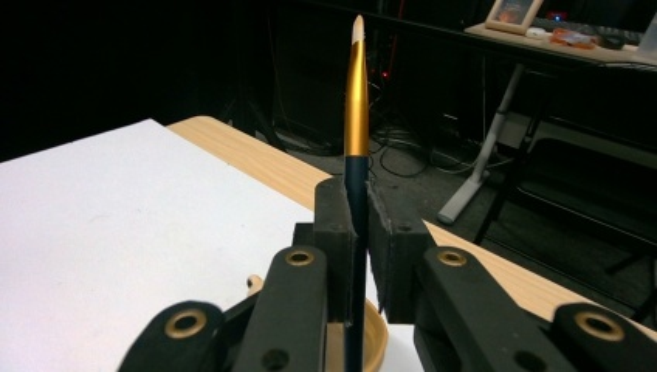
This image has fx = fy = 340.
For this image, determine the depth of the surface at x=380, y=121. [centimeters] 198.5 centimeters
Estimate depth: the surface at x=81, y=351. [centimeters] 25.2 centimeters
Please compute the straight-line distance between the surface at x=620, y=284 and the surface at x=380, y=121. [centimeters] 130.3 centimeters
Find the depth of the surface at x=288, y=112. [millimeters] 1734 millimeters
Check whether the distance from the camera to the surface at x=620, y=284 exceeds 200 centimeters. no
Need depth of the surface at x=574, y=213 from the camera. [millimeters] 849 millimeters
